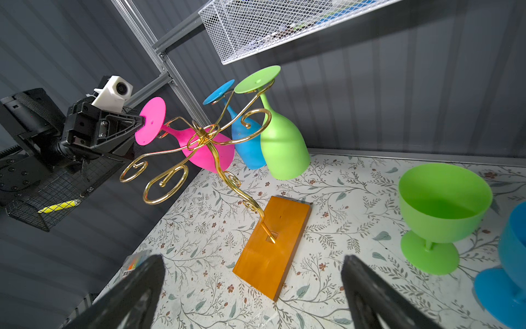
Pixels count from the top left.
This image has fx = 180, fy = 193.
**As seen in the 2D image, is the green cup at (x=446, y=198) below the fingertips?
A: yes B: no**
B: no

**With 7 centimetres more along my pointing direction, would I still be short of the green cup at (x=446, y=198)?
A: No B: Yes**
B: Yes

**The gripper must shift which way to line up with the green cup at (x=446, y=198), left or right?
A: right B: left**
A: right

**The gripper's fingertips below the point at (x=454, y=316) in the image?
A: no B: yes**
A: no

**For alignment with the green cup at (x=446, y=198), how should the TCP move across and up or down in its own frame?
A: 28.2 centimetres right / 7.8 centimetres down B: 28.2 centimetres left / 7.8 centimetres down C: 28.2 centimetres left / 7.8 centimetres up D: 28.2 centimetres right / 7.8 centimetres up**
A: 28.2 centimetres right / 7.8 centimetres down

